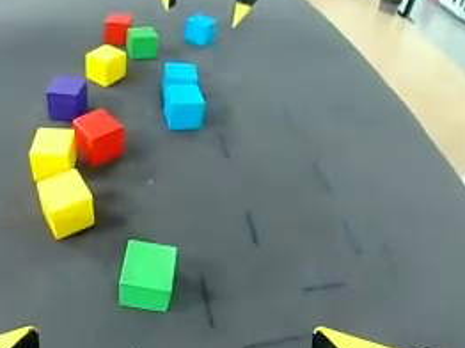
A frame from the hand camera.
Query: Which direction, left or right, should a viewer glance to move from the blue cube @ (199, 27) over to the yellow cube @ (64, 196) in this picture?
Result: left
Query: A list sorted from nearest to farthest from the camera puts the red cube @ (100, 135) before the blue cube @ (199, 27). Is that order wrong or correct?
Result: correct
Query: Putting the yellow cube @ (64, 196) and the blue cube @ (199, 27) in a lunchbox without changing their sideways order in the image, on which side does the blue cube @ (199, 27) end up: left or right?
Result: right
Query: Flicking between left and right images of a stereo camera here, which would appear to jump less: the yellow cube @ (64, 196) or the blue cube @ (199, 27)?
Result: the blue cube
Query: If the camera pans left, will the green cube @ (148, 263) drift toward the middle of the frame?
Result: yes
